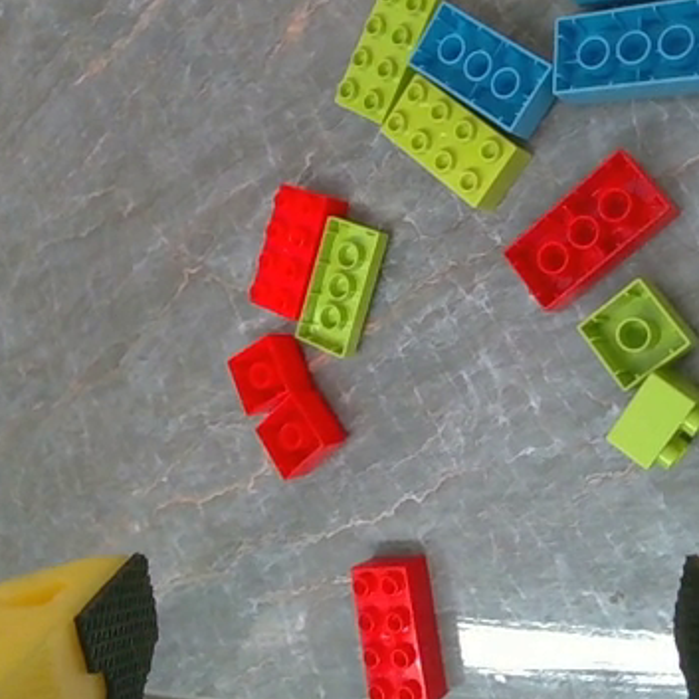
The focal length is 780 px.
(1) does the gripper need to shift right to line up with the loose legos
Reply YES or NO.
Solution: YES
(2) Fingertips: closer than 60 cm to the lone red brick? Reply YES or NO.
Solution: YES
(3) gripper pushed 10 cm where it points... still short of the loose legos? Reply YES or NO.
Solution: YES
